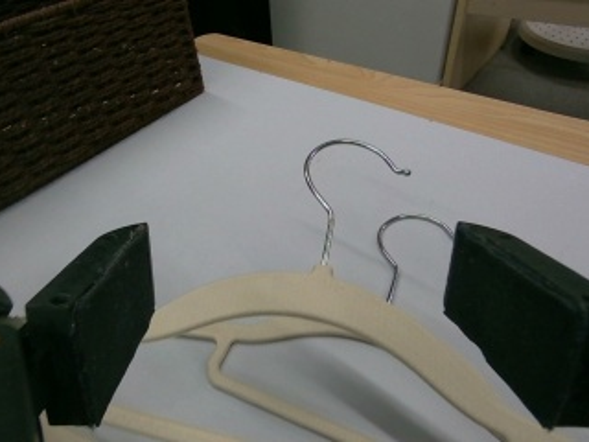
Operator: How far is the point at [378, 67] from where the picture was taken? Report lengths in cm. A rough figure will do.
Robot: 151 cm.
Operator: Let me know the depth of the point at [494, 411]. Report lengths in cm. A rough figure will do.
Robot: 18 cm.
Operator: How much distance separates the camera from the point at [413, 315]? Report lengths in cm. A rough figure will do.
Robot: 22 cm.
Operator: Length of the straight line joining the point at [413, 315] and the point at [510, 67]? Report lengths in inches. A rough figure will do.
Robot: 69 in.
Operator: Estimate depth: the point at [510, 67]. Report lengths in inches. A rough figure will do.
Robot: 64 in.
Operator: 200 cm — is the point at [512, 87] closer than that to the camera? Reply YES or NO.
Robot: YES.
